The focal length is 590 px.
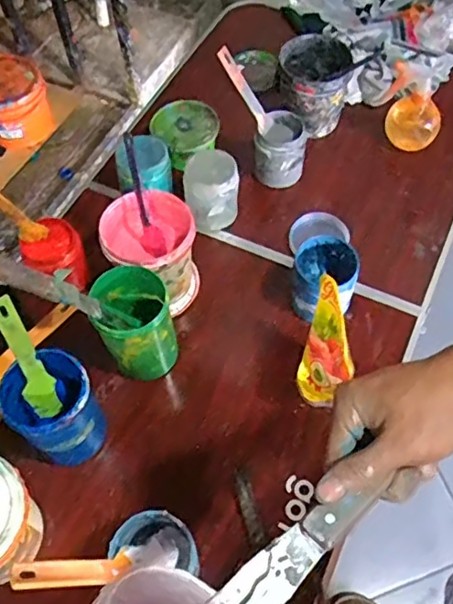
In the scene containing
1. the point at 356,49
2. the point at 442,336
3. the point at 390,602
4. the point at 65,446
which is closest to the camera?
the point at 65,446

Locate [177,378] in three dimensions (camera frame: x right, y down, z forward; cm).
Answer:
(-7.5, 11.5, 89.8)

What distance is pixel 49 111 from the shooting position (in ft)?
5.940

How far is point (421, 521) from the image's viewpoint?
145.5 cm

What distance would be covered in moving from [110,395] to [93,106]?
135.0 cm

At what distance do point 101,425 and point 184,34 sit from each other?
1648mm

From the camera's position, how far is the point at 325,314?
69.9 cm

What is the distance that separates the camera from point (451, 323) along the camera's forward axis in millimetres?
2169

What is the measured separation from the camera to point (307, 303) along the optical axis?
0.833 meters

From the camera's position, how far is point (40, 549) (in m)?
0.722

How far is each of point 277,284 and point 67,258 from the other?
0.312 m

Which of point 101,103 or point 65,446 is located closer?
point 65,446

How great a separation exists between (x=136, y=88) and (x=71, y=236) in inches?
46.24

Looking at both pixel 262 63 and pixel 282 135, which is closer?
pixel 282 135

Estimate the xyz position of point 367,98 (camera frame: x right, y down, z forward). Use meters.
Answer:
(0.261, -0.376, 1.081)

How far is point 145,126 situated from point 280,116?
0.248 metres

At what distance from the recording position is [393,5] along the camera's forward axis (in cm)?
165.2

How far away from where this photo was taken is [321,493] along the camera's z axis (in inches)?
14.42

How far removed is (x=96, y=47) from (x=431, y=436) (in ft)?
6.458

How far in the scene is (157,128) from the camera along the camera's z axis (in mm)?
1013

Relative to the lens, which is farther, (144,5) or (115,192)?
(144,5)

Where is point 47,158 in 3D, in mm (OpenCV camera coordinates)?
(-563, -452, 1870)

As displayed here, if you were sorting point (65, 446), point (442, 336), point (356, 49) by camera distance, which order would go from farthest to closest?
1. point (442, 336)
2. point (356, 49)
3. point (65, 446)
